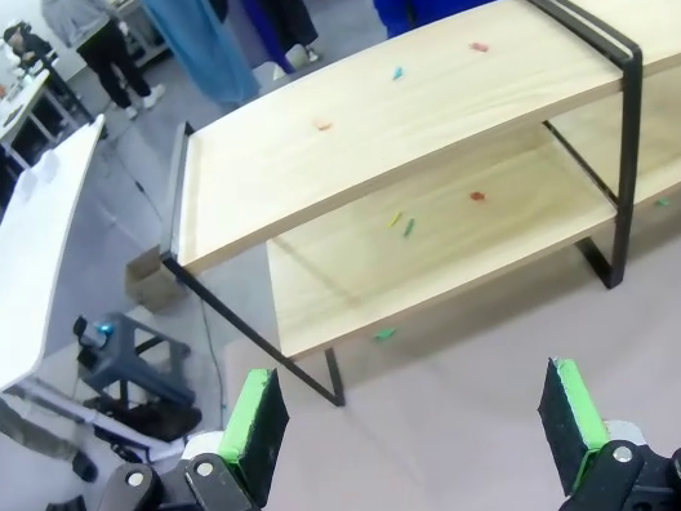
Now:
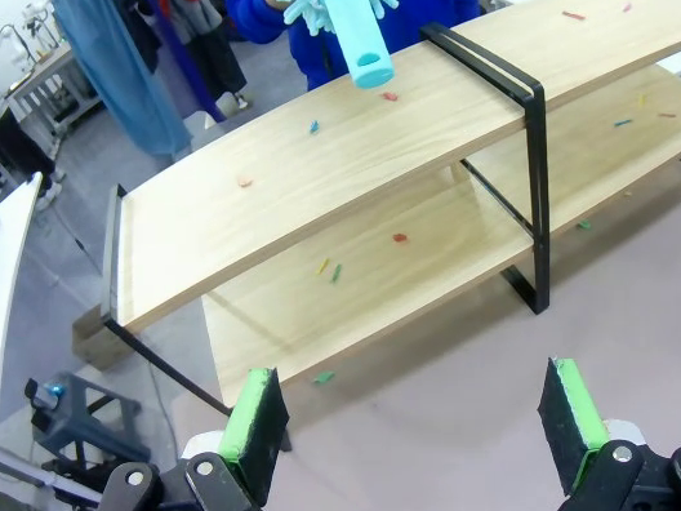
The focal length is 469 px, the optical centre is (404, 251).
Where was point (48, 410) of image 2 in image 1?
[95, 349]
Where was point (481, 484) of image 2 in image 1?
[534, 459]
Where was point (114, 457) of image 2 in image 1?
[157, 398]
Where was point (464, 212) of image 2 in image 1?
[545, 175]
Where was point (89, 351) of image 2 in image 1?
[142, 292]
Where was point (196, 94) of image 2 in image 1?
[266, 45]
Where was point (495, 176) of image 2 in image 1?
[579, 141]
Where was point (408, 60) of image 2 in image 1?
[498, 12]
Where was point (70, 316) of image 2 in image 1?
[125, 257]
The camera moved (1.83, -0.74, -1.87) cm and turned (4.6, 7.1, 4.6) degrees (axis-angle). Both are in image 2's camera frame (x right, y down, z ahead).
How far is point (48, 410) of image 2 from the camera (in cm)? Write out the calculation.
In image 1: (95, 349)
Lens distortion: too large to triangulate
Depth ≈ 129.9 cm
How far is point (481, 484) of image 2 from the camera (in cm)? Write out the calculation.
In image 1: (534, 459)
Lens distortion: too large to triangulate
Depth ≈ 51.7 cm
